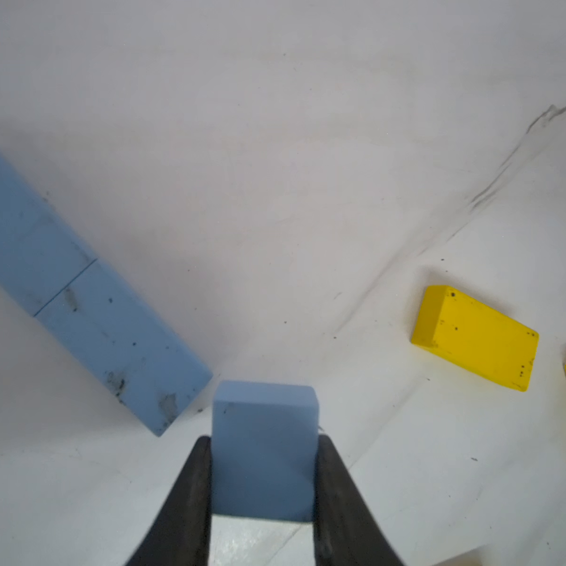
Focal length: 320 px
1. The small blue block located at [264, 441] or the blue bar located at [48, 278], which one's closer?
The small blue block.
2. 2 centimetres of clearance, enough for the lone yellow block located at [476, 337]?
No.
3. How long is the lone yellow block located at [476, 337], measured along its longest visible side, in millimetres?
Roughly 62 millimetres.
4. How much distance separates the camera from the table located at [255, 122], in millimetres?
Roughly 150 millimetres.
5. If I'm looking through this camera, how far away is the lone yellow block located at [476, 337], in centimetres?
Roughly 15.2 centimetres.
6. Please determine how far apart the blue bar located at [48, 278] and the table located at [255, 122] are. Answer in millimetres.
Roughly 106 millimetres.
